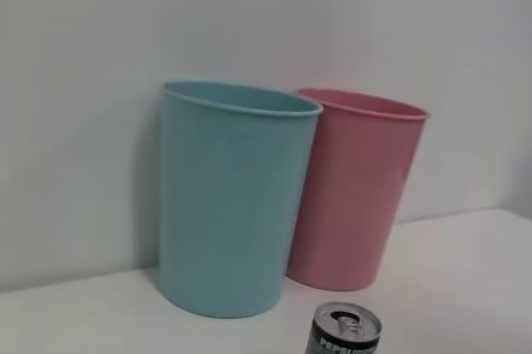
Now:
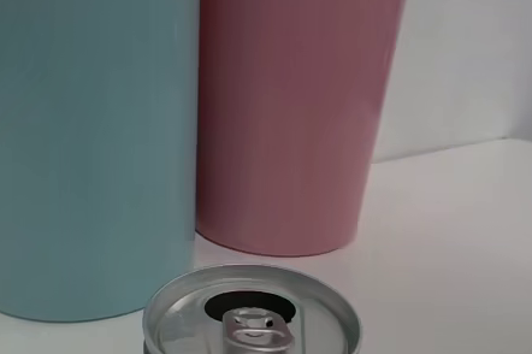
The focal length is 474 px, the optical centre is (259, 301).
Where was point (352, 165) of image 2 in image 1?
[378, 241]
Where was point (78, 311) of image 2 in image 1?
[229, 312]
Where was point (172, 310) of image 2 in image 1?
[321, 313]
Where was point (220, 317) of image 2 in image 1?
[337, 318]
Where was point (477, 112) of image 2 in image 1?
[470, 191]
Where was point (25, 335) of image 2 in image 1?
[203, 323]
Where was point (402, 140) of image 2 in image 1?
[413, 210]
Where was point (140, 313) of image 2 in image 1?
[258, 316]
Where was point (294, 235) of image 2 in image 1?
[340, 278]
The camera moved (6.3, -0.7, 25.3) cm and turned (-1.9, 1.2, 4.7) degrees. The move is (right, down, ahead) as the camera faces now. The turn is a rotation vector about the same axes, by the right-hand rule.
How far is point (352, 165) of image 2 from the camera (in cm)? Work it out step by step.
In image 1: (378, 241)
Lens distortion: small
Without the rotation = (378, 241) rotated by (1.9, -1.2, -4.7) degrees = (362, 216)
Parallax in y = 216 − 165 = 51 px
Pixels from centre = 216 − 301 = -85 px
Depth = (focal length × move down − pixels from centre × move ahead) ÷ parallax = (474 × (-0.7) − (-85) × 25.3) ÷ 51 = (-331.8 − (-2150.5)) ÷ 51 = 1818.7 ÷ 51 = 35.7 cm
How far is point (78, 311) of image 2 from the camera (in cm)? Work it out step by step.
In image 1: (229, 312)
Lens distortion: small
Without the rotation = (229, 312) rotated by (1.9, -1.2, -4.7) degrees = (219, 299)
Parallax in x = 219 − 78 = 141 px
Pixels from centre = 219 − 259 = -40 px
Depth = (focal length × move right − pixels from centre × move ahead) ÷ parallax = (474 × 6.3 − (-40) × 25.3) ÷ 141 = (2986.2 − (-1012)) ÷ 141 = 3998.2 ÷ 141 = 28.4 cm
